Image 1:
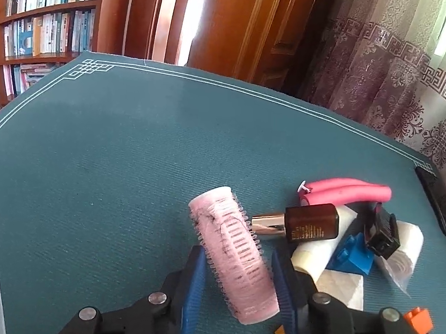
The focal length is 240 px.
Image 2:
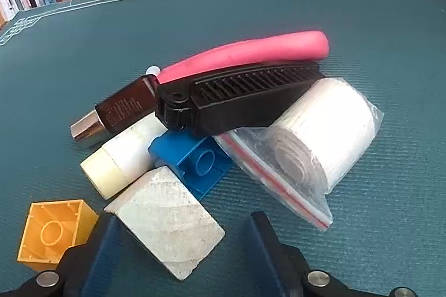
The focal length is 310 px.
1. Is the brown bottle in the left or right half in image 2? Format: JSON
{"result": "left"}
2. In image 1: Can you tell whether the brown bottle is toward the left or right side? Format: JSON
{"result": "right"}
